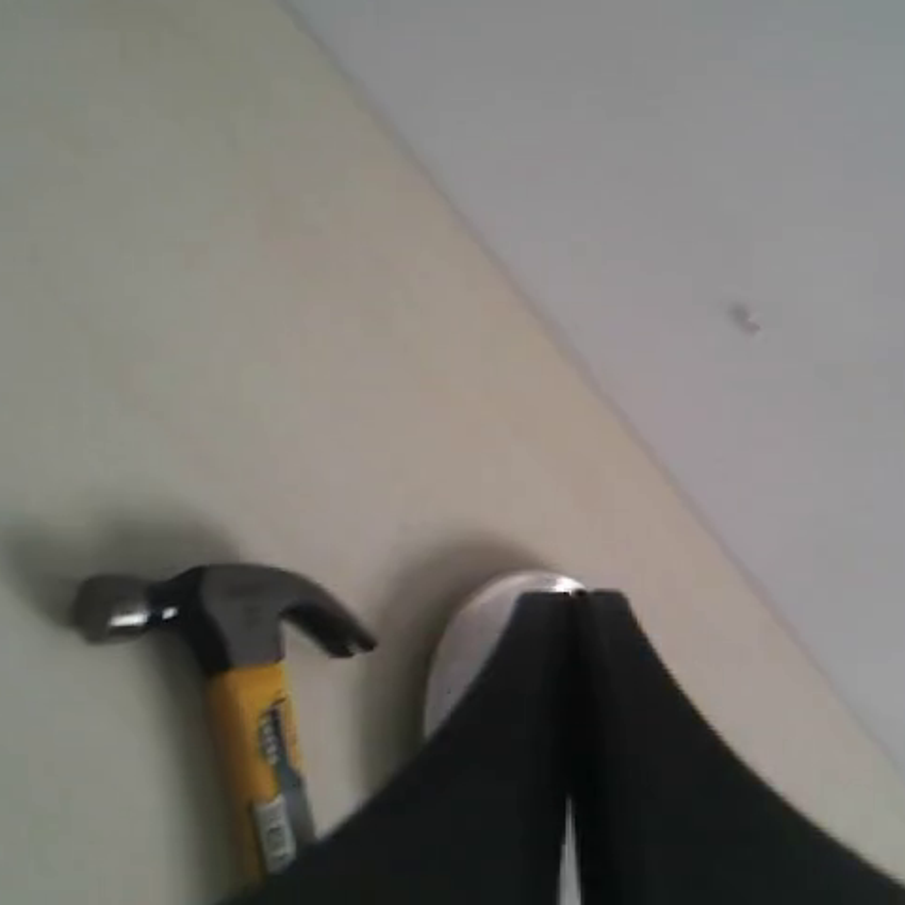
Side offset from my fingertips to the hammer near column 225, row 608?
Left: 12.4 centimetres
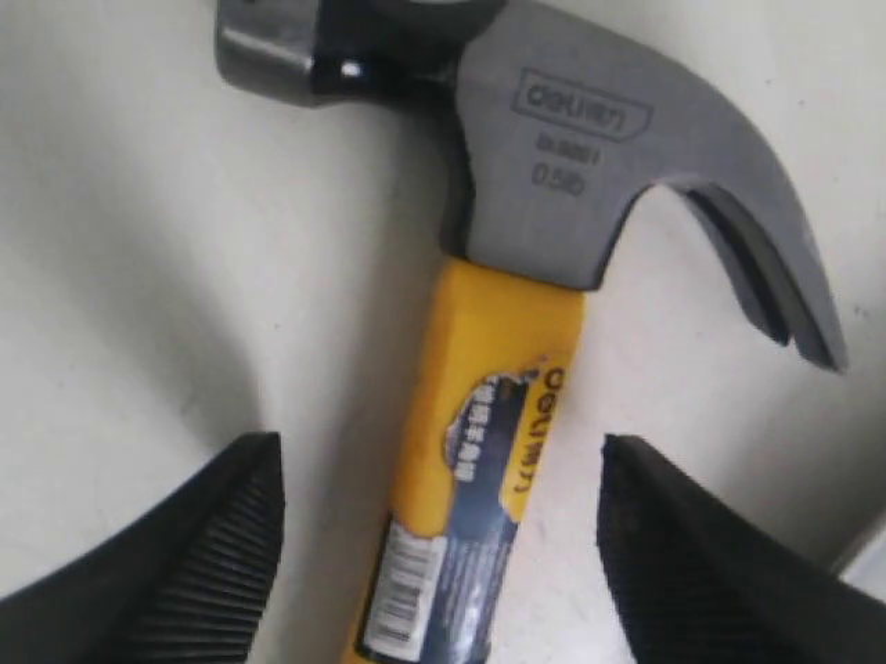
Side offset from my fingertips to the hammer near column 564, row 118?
Right: 1.6 centimetres
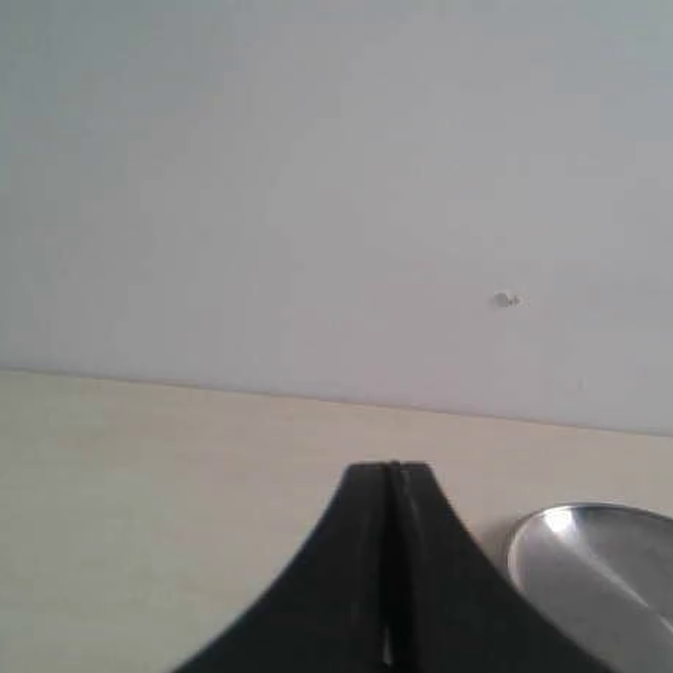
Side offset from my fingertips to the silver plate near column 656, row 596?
Right: 17.6 centimetres
